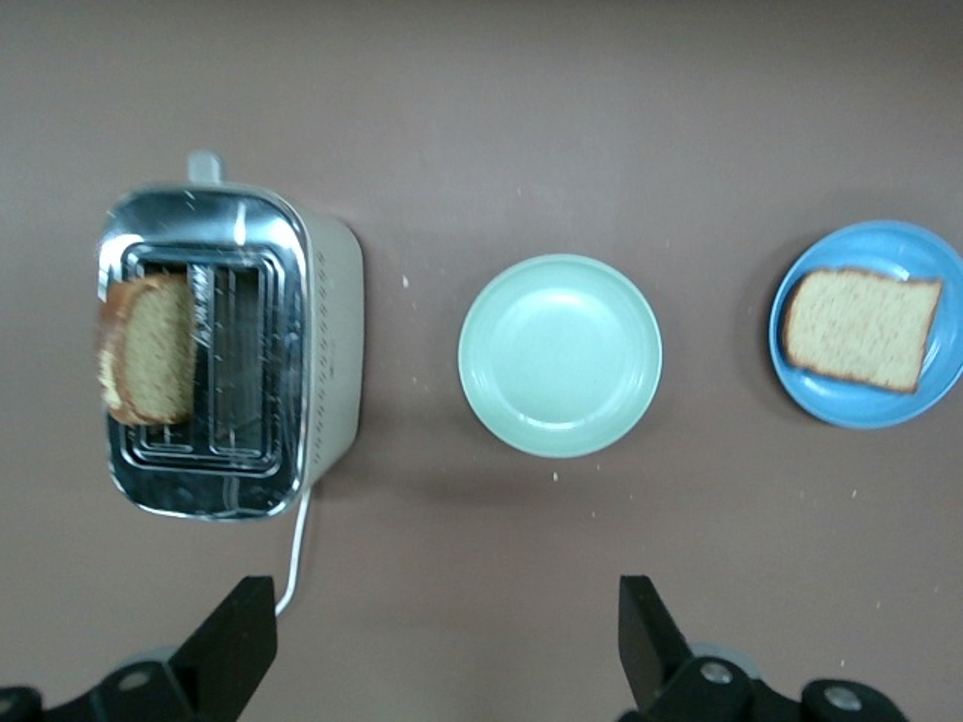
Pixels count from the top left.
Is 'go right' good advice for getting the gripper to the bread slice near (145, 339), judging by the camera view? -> no
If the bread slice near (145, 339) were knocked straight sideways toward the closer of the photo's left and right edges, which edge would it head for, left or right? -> left
